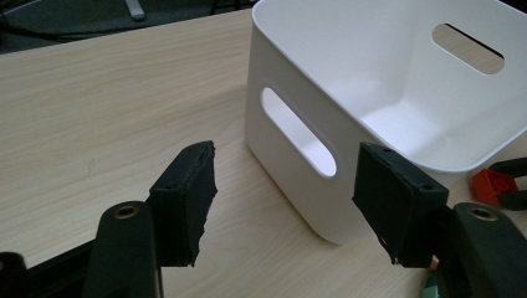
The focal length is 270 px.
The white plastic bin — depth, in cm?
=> 34.2
